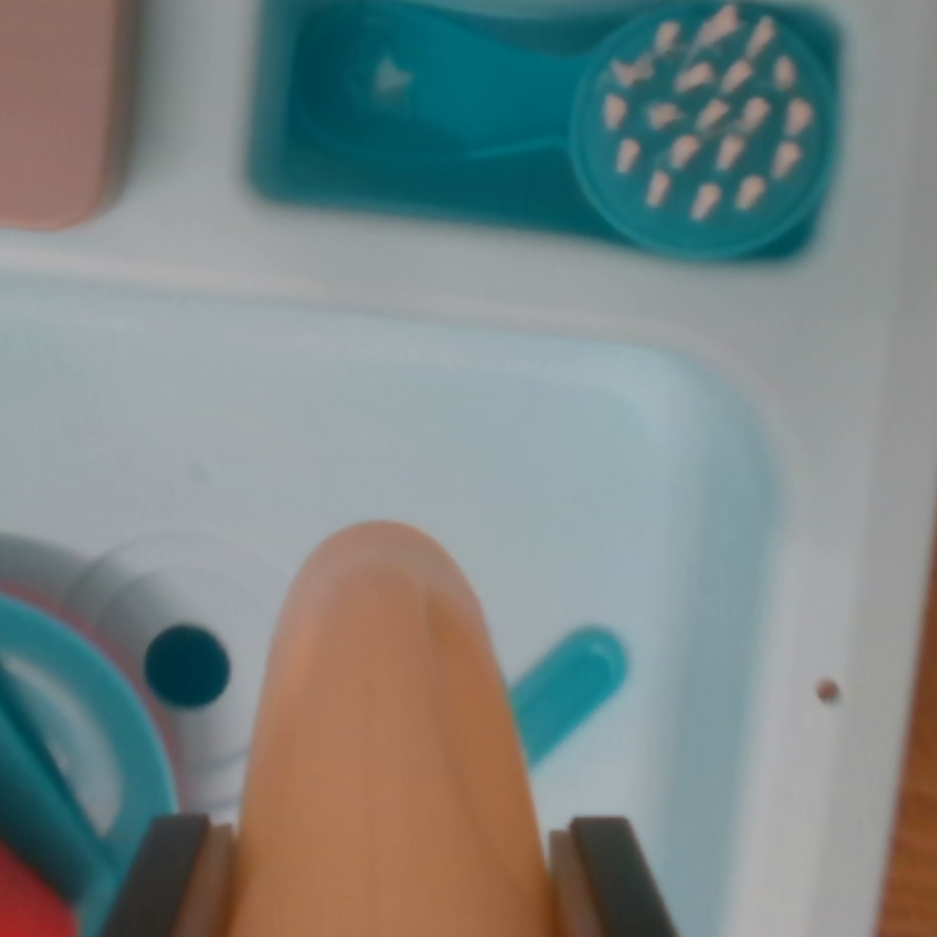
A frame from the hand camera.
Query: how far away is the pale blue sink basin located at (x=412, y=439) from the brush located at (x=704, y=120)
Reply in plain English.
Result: ~10.6 cm
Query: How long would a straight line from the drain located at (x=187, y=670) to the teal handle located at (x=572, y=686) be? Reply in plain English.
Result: Best guess: 7.9 cm.
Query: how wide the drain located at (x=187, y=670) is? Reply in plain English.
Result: roughly 1.7 cm
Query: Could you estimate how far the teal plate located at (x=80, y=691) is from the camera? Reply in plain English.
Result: It's roughly 32.0 cm from the lens.
